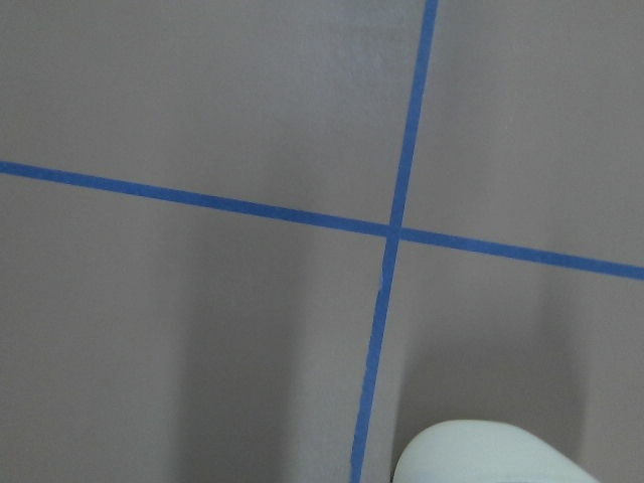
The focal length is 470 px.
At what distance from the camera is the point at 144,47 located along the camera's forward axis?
1.258ft

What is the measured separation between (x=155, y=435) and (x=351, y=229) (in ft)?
0.739

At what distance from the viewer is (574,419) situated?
1.182 feet

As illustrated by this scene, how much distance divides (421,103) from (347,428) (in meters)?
0.265

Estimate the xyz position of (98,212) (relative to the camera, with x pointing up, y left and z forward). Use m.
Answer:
(0.022, 0.183, 0.378)

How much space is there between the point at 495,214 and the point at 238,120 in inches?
8.64

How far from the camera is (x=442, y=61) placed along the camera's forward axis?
0.376m

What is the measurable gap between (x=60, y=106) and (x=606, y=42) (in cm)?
44.7

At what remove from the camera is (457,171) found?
14.63 inches

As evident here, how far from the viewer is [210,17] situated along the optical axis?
0.383 meters

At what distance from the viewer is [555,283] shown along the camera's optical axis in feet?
1.199

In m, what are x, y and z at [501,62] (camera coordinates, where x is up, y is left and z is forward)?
(0.143, -0.144, 0.374)

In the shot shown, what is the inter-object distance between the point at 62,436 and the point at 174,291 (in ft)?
0.478

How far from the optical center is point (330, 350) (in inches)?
14.48

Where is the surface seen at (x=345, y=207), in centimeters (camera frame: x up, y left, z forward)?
(2.6, -1.8, 37.3)

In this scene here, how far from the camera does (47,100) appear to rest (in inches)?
15.11

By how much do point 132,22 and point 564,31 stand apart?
13.89 inches

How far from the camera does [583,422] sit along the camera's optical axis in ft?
1.181
